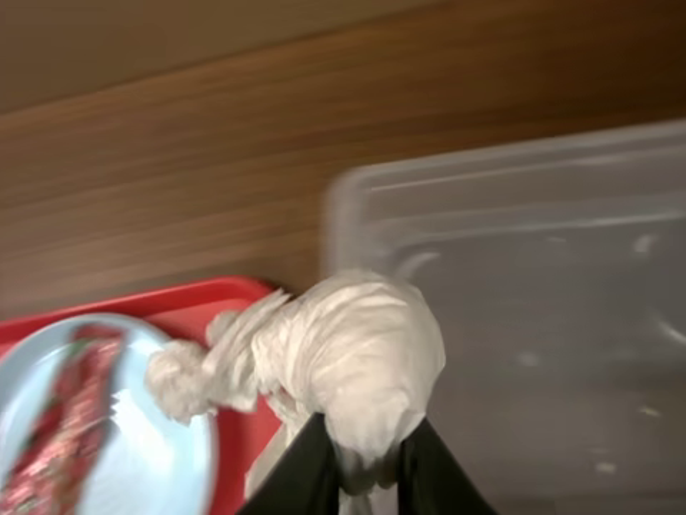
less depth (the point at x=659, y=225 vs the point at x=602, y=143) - The point at x=602, y=143
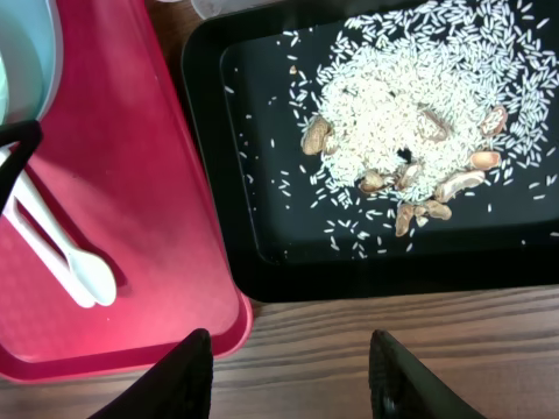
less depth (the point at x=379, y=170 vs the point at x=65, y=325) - The point at x=379, y=170
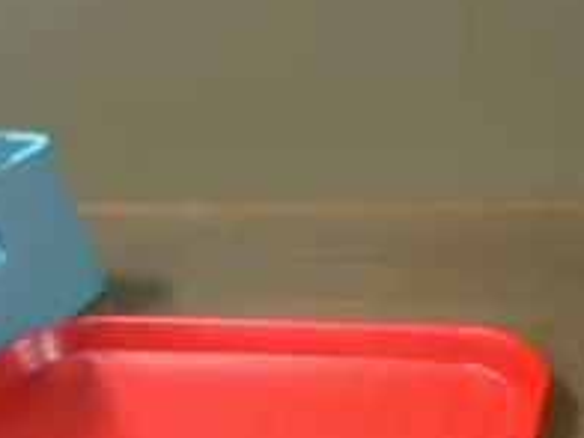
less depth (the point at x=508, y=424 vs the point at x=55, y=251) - The point at x=508, y=424
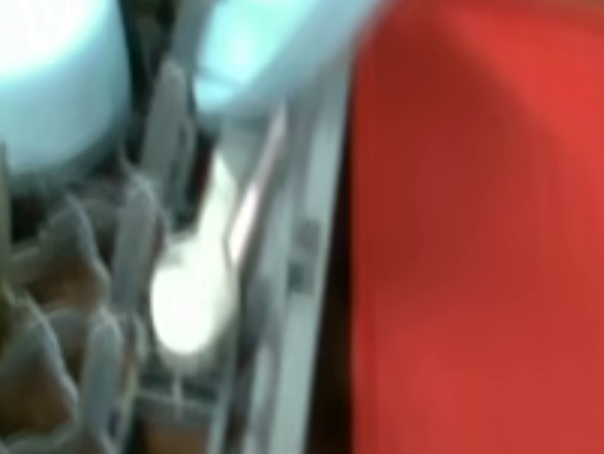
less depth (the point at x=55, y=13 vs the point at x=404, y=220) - The point at x=55, y=13
